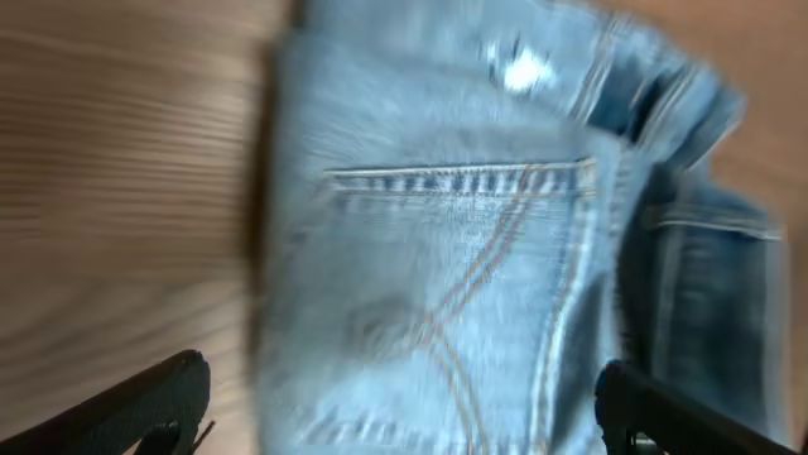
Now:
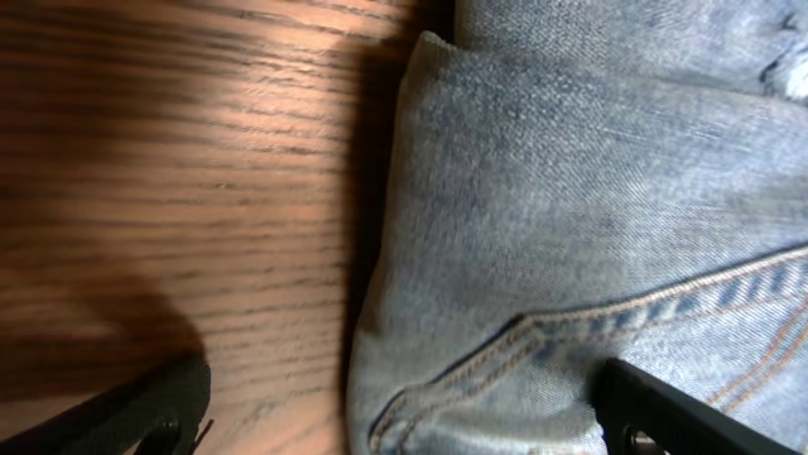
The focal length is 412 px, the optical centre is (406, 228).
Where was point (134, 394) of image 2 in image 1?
on the gripper
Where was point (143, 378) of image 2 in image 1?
on the gripper
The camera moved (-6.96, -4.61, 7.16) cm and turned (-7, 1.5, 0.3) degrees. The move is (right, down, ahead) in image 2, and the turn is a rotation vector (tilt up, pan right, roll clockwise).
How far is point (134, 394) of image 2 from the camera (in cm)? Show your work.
Match in image 1: it moves with the camera, so can't triangulate
Depth ~ 7.0 cm
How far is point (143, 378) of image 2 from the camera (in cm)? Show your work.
Match in image 1: it moves with the camera, so can't triangulate
Depth ~ 7.5 cm
